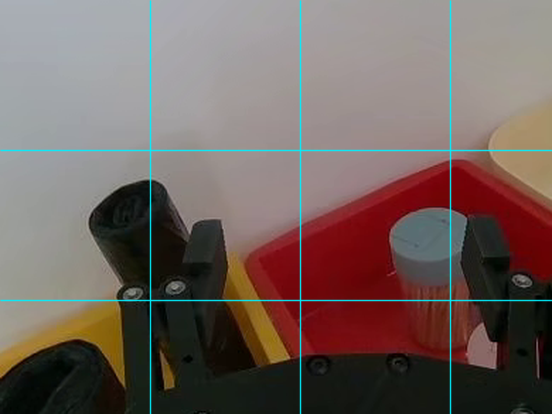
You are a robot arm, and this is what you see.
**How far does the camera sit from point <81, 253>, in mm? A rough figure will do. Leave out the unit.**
360

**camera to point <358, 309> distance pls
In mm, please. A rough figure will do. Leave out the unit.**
411

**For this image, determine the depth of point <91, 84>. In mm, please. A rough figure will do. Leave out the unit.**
309

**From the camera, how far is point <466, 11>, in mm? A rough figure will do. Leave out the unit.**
374

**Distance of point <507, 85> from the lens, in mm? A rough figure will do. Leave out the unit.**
414

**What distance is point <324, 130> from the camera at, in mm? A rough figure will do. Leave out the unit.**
372

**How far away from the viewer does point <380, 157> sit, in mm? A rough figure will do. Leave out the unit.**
399

